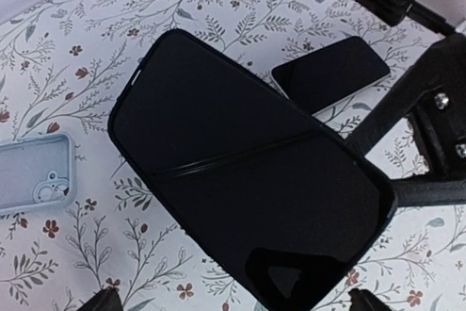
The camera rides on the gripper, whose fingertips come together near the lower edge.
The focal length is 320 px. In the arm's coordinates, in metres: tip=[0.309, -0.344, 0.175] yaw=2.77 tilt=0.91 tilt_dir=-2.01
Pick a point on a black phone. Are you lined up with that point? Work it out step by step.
Black phone: pixel (260, 183)
Spot straight below the gripper: (215, 301)
Offset right in the image ≈ 0.012 m
Offset up in the image ≈ 0.050 m
Image right, in the arm's axes = (cos(yaw), sin(yaw)) = (cos(2.77), sin(2.77)) = (-0.932, 0.363)
Image up, in the arm's axes = (-sin(yaw), cos(yaw)) = (-0.363, -0.932)
Move = offset right · image right + offset up · image up = 0.012 · (-0.932, 0.363) + 0.050 · (-0.363, -0.932) = (-0.029, -0.042) m
Goal = tip + move = (0.309, -0.344) + (-0.029, -0.042) = (0.280, -0.386) m
Length of the move = √((-0.029)² + (-0.042)²) = 0.051 m
Lined up (within 0.02 m)? 0.051 ≥ 0.02, so no
